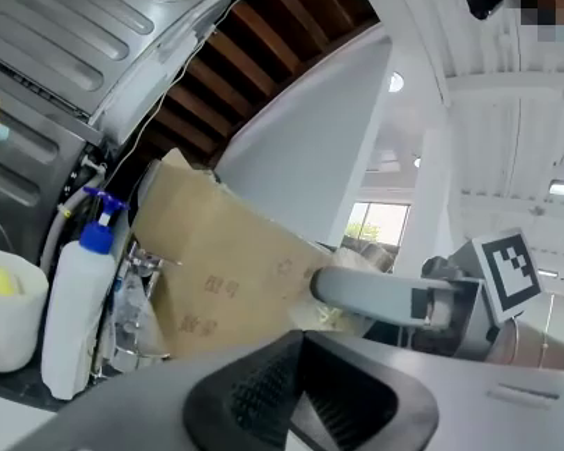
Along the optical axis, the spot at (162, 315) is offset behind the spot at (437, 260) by 10.9 centimeters.
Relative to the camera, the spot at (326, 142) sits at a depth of 111.5 centimeters.
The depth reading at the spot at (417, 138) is 186.9 centimeters.
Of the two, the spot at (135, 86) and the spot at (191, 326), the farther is the spot at (135, 86).
